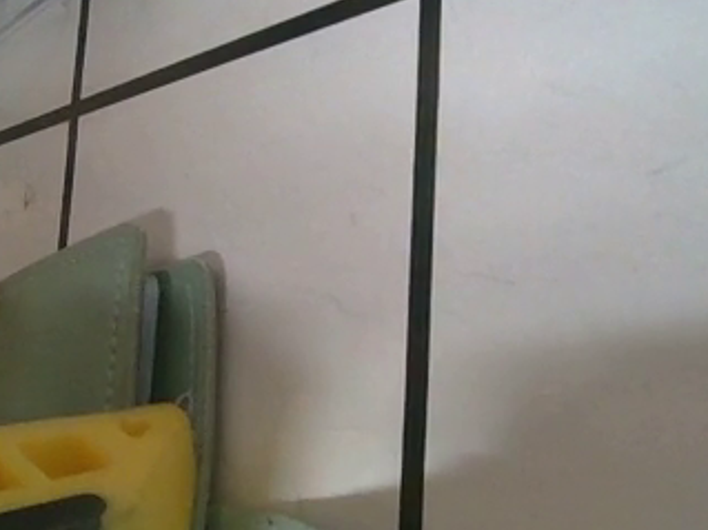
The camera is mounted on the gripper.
Which is nearer to us in this shot, the surface at x=626, y=69 or the surface at x=236, y=25?
surface at x=626, y=69
Quick one: depth of the card holder near x=65, y=338? Report lengths in centimetres. Just the number.
16.4
For this image, determine the depth of the surface at x=296, y=491. Report lengths in centimetres. Just the number.
13.5
Quick one: depth of the surface at x=380, y=282? Report lengths in centimetres. Just the number.
13.0
farther from camera: the surface at x=234, y=526 than the surface at x=178, y=236?
No.
Estimate the distance between the camera and the surface at x=544, y=41. Report lengths in centimetres. Just the number.
11.8
